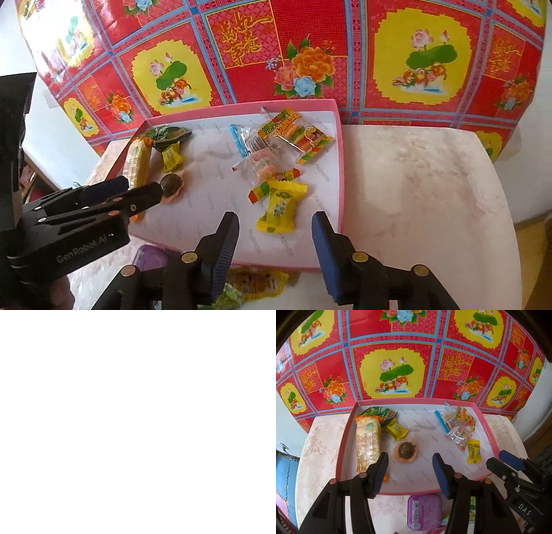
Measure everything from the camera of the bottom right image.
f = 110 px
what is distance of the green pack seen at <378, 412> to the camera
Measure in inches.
About 7.0 in.
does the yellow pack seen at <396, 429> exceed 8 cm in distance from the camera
Yes.
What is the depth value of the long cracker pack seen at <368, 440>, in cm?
About 14.6 cm.
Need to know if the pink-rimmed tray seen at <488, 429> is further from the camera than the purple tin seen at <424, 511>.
Yes.
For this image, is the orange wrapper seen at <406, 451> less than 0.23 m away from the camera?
Yes.
